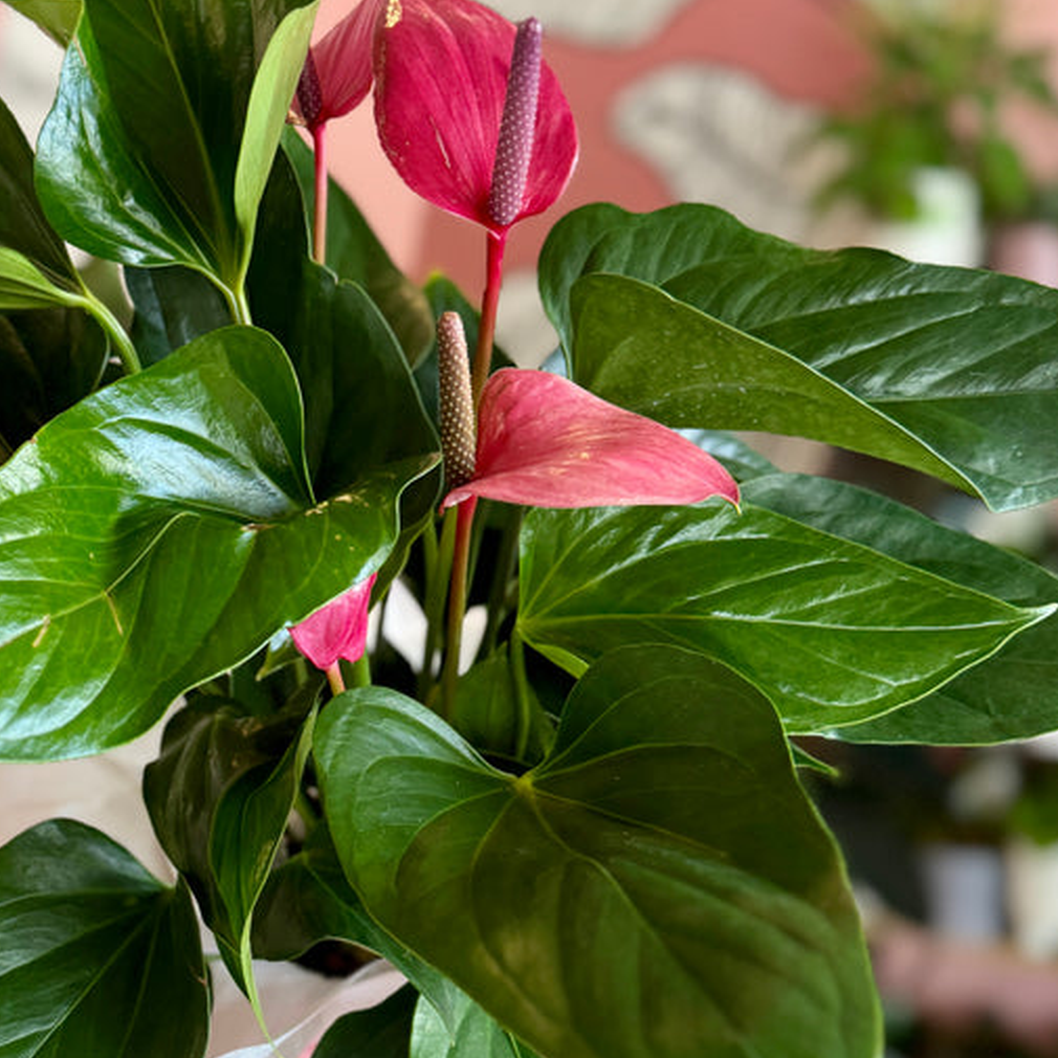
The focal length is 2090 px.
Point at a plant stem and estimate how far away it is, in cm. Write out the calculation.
Position in the image: (457, 602)
Edges: (447, 721), (466, 501)
Size in the image = √((466 - 447)² + (721 - 501)²) = 221 px
Physical size ≈ 5.9 cm
Distance = focal length × physical size / size in the image = 2090 × 5.9 / 221 = 55.8 cm
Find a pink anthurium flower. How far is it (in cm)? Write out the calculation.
Position in the image: (579, 451)
Edges: (478, 430), (736, 480)
Size in the image = √((736 - 478)² + (480 - 430)²) = 263 px
Physical size ≈ 5.9 cm
Distance = focal length × physical size / size in the image = 2090 × 5.9 / 263 = 46.9 cm
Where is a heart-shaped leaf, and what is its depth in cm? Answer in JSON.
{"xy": [122, 564], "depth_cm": 47.1}
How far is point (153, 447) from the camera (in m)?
0.474
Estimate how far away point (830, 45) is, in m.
1.503
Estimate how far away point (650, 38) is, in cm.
154.8
